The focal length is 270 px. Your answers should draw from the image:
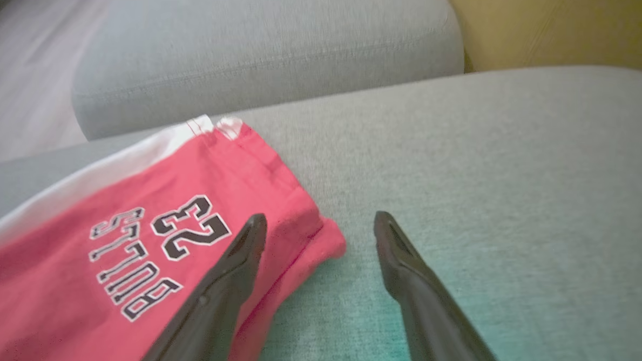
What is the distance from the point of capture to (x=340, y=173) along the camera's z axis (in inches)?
6.23

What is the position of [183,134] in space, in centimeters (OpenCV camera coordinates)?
(-9.8, -3.3, 19.0)

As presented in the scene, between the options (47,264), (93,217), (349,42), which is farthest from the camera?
(349,42)

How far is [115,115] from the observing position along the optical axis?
35.0 cm

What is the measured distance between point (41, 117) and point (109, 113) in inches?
37.43

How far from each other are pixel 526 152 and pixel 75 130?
116.6 cm

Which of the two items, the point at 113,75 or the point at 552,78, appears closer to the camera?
the point at 552,78

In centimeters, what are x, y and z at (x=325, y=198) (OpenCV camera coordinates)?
(0.2, 1.0, 14.8)

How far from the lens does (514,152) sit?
0.510ft

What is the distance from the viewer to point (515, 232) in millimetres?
126

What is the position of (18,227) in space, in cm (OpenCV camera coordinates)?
(-17.1, 2.6, 13.8)

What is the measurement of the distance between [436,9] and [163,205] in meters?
0.36

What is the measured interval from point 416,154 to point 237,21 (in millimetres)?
292

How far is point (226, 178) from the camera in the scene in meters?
0.16

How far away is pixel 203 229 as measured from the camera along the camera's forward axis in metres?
0.14

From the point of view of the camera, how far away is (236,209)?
0.14 metres

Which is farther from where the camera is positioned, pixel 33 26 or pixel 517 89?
pixel 33 26

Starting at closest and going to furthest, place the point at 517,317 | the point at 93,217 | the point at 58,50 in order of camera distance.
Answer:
1. the point at 517,317
2. the point at 93,217
3. the point at 58,50

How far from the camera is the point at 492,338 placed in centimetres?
10.1

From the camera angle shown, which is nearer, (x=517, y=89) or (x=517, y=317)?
(x=517, y=317)

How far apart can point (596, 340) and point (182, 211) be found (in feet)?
0.66

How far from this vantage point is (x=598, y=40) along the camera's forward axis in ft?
0.96

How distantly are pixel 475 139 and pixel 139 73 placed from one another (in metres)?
0.38
